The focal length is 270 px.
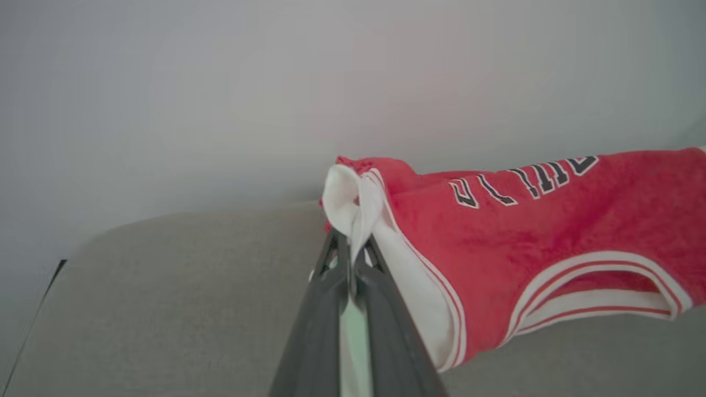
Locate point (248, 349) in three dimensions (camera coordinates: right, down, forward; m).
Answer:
(-0.092, 0.141, 0.236)

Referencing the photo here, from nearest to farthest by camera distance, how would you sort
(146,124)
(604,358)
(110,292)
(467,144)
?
(604,358) → (110,292) → (146,124) → (467,144)

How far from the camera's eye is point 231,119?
1.137 ft

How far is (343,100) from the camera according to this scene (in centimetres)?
34.0

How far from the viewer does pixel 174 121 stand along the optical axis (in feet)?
1.115

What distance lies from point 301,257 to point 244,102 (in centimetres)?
20.2

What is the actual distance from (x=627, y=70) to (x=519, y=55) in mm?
167

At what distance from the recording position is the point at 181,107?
0.327 m

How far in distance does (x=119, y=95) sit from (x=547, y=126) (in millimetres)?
583

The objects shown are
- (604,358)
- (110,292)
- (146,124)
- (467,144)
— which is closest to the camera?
(604,358)

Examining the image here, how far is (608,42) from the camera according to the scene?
311 mm

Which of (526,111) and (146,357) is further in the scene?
(526,111)

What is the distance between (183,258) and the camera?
0.297m

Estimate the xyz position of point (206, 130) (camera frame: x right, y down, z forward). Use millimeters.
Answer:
(-195, -79, 355)

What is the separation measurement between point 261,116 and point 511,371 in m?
0.372

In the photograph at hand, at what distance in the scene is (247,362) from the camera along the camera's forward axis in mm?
228

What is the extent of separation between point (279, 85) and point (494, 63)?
0.854 feet

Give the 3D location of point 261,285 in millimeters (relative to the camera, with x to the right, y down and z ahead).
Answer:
(-93, 97, 274)

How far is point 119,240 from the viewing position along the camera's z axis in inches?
12.70

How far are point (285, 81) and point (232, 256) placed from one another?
0.210m

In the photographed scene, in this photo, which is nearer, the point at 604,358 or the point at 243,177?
the point at 604,358

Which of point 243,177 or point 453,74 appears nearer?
point 453,74

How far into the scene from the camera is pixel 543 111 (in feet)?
1.242
